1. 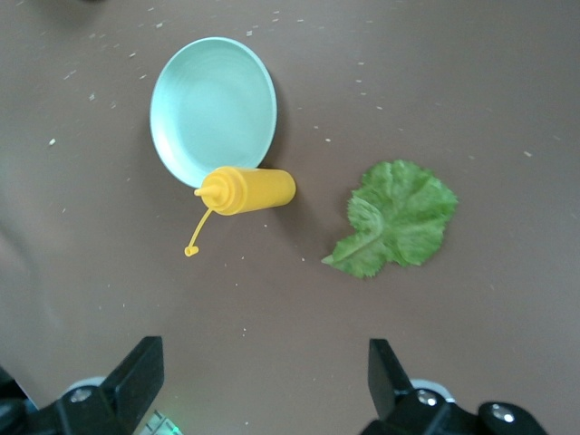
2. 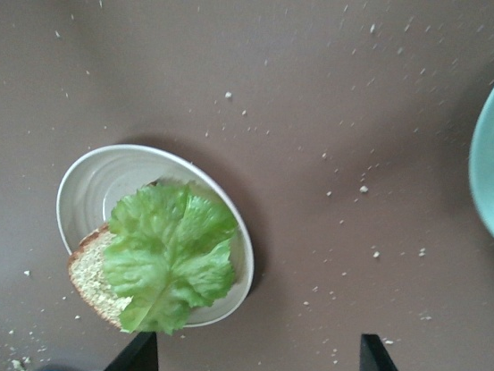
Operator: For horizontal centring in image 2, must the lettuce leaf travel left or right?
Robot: Right
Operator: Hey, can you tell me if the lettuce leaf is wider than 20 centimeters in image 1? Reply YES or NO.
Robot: NO
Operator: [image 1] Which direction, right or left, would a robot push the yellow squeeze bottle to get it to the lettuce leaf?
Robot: Right
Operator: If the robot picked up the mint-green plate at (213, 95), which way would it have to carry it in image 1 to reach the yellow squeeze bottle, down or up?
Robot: Down
